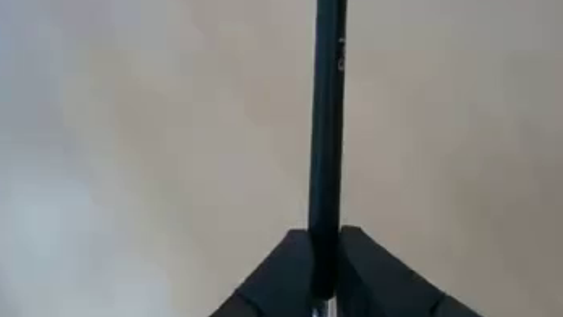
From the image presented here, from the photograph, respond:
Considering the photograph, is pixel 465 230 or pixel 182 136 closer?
pixel 465 230

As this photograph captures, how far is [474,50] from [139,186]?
0.421 ft

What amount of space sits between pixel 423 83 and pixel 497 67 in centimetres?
1.8

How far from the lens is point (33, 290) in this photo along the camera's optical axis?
255mm

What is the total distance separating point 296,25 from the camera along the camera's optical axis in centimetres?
14.7

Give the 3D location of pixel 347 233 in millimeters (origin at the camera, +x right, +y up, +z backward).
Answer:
(13, -15, -103)

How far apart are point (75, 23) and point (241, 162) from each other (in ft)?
0.318

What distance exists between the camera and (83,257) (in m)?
0.225

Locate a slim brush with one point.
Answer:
(329, 62)

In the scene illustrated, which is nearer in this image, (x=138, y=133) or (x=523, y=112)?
(x=523, y=112)

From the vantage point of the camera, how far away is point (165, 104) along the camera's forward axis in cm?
18.2

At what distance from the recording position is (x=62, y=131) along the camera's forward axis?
22.1cm

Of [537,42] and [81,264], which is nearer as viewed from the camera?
[537,42]

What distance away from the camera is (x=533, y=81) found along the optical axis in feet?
0.374

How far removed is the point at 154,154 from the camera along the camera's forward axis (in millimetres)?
189

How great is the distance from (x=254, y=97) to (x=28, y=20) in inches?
5.01

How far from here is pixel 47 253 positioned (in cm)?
24.2

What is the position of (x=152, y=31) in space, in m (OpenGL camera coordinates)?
(-0.045, 0.044, -0.181)
